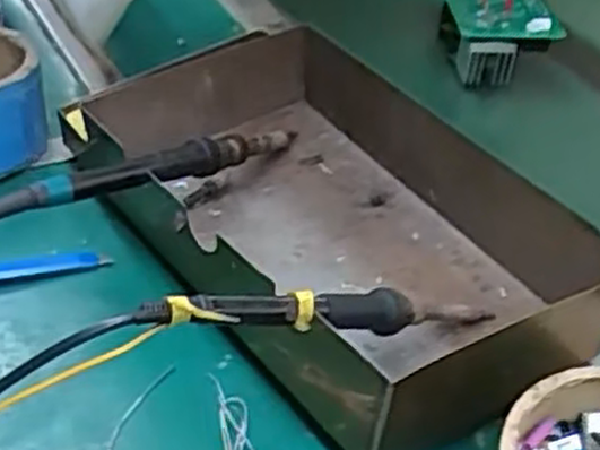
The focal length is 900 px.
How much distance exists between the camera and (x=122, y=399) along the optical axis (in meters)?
0.434

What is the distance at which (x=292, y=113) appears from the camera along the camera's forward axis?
2.031 ft

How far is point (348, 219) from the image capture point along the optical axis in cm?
54.3

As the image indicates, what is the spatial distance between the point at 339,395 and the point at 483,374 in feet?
0.243

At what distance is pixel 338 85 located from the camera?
23.00 inches

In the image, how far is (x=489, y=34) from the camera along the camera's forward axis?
0.689m

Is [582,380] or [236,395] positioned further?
[236,395]

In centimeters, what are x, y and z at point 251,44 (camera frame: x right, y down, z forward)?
(-3.0, -11.1, 56.6)

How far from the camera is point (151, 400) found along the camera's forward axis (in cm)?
43.6

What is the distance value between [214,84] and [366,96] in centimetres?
9.5

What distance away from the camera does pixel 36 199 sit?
42.9 centimetres

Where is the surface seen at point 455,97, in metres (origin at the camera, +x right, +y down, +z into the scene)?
(0.120, -0.097, 0.710)

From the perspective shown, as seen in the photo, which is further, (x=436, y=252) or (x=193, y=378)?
(x=436, y=252)

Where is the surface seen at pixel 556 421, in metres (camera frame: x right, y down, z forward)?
(0.115, 0.088, 0.407)

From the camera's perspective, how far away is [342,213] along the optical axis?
0.548 meters

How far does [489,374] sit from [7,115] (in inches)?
12.81

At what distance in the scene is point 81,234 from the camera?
0.517 meters

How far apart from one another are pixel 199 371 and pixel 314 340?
0.199 feet

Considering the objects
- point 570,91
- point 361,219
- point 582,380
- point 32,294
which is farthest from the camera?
point 570,91

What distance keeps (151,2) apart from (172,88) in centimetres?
23.4

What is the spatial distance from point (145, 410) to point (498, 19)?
423 millimetres

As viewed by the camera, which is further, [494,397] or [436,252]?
[436,252]

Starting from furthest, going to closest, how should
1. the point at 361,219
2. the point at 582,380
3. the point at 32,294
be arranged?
1. the point at 361,219
2. the point at 32,294
3. the point at 582,380
